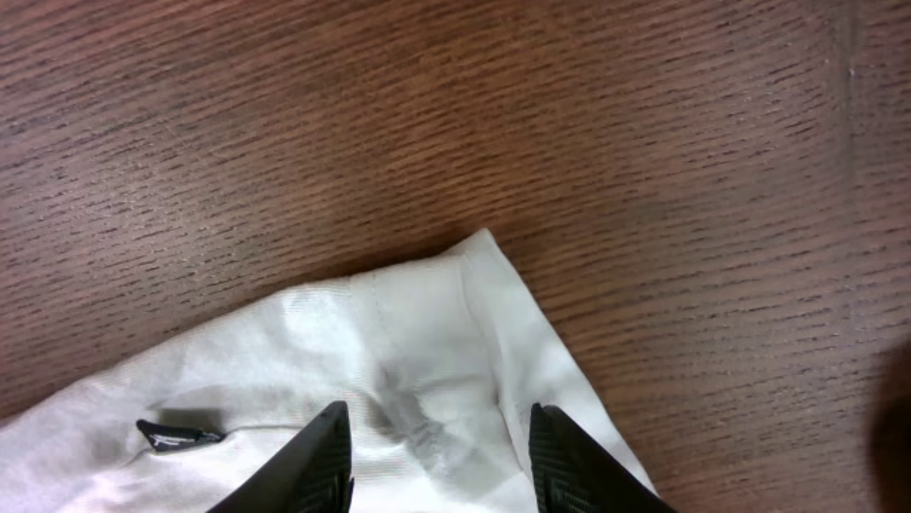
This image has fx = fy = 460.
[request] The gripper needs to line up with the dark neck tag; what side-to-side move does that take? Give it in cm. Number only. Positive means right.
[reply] -7.5
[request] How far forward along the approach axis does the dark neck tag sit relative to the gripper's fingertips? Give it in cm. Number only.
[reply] 1.8
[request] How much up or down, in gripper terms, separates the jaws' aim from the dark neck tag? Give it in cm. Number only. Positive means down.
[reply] 2.4
